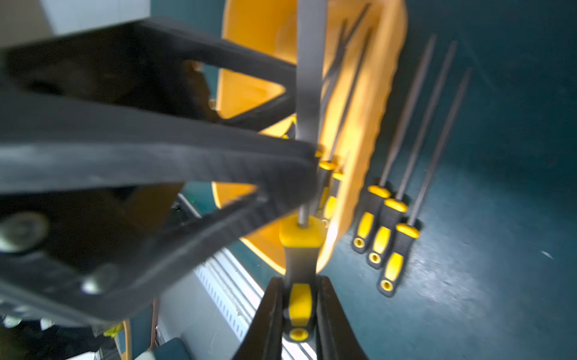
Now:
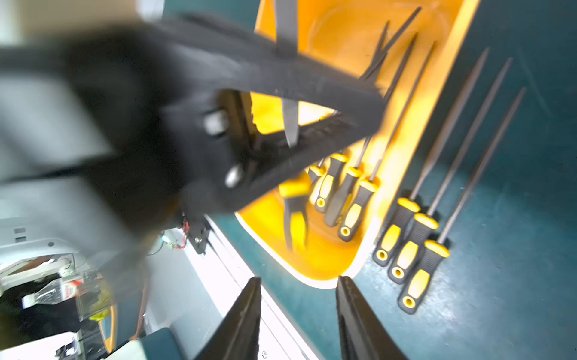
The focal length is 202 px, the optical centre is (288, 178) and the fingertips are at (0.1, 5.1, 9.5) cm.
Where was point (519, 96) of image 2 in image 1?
[467, 76]
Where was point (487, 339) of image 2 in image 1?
[463, 314]
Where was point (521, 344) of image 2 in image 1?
[493, 316]
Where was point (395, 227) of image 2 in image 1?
[368, 214]
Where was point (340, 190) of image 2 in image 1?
[317, 185]
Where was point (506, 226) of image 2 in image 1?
[468, 202]
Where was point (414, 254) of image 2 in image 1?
[387, 238]
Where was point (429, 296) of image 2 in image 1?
[407, 278]
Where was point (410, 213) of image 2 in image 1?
[380, 199]
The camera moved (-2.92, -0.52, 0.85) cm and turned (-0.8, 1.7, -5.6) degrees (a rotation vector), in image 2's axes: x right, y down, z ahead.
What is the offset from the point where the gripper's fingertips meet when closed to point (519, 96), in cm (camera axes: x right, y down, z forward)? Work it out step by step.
Same point in image 1: (467, 76)
Lens distortion: small
Without the rotation = (467, 76) rotated by (0.8, -1.7, 5.6) degrees = (467, 93)
Parallax in x = 467 - 519 = -52 px
Pixels from centre = 467 - 288 = 179 px
Depth = (focal length * move right - pixels from centre * move ahead) / parallax = (202 * (-2.92) - 179 * 0.85) / (-52) = (-589.84 - 152.15) / (-52) = -741.99 / (-52) = 14.3 cm
Right of the camera: about 16.4 cm
Down from the camera: about -5.4 cm
From the fingertips = (right, down, depth) - fingertips = (16.4, -5.4, 14.3) - (0.1, 5.1, 9.5) = (16.3, -10.5, 4.8) cm
Between the fingers? no
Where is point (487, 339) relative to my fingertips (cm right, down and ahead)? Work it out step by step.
Same point in image 1: (463, 314)
Lens distortion: small
Without the rotation = (463, 314) rotated by (0.8, -1.7, 5.6) degrees = (438, 322)
Parallax in x = 438 - 487 = -49 px
Pixels from centre = 438 - 288 = 150 px
Depth = (focal length * move right - pixels from centre * move ahead) / parallax = (202 * (-2.92) - 150 * 0.85) / (-49) = (-589.84 - 127.5) / (-49) = -717.34 / (-49) = 14.6 cm
Right of the camera: about 14.4 cm
Down from the camera: about 10.9 cm
From the fingertips = (right, down, depth) - fingertips = (14.4, 10.9, 14.6) - (0.1, 5.1, 9.5) = (14.3, 5.8, 5.1) cm
Between the fingers? no
